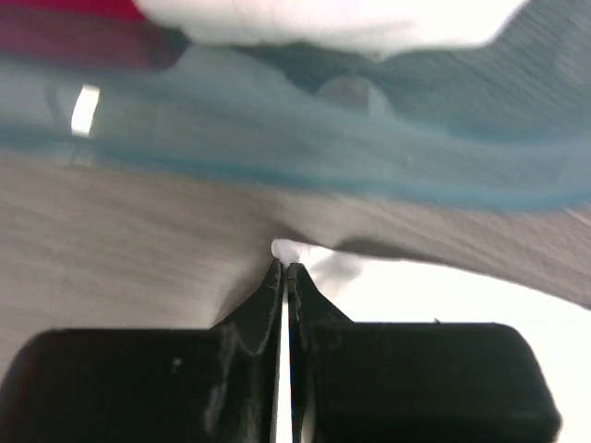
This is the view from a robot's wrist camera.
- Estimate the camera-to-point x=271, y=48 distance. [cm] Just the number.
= 12.7
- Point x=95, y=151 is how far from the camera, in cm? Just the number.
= 12.9
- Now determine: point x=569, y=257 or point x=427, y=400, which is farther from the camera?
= point x=569, y=257
